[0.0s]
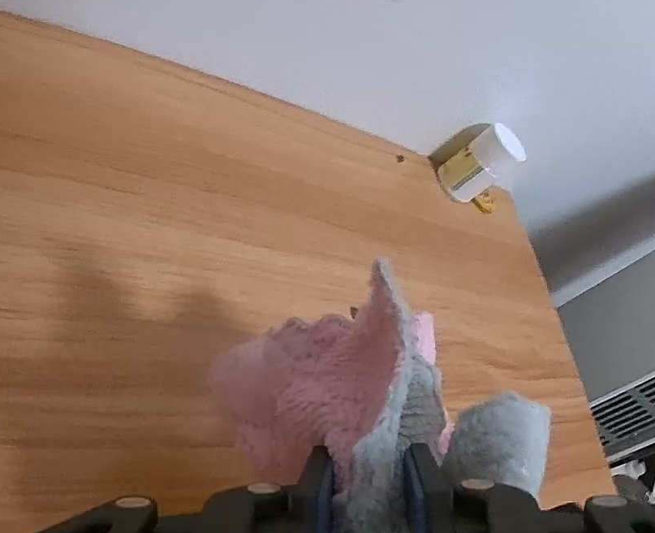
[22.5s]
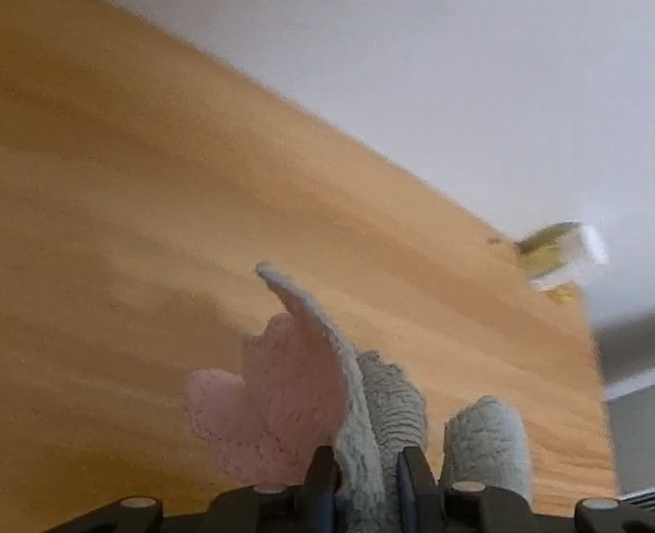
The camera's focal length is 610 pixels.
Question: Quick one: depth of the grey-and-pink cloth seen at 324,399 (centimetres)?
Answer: 14.9 centimeters

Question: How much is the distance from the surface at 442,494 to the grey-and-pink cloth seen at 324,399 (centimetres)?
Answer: 4.9 centimeters

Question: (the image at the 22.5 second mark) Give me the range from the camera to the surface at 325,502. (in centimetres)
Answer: 10.1 centimeters

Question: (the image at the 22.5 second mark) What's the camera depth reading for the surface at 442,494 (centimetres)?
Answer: 10.5 centimeters

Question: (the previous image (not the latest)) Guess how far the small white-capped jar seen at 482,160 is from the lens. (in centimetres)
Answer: 47.2 centimeters

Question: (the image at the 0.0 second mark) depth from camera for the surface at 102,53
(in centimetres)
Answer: 32.5 centimeters

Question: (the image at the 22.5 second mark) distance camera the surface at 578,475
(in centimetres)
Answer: 45.5 centimeters

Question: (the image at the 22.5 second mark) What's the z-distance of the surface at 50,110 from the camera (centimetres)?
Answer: 27.5 centimeters

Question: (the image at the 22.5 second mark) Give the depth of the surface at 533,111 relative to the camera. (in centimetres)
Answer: 40.4 centimeters

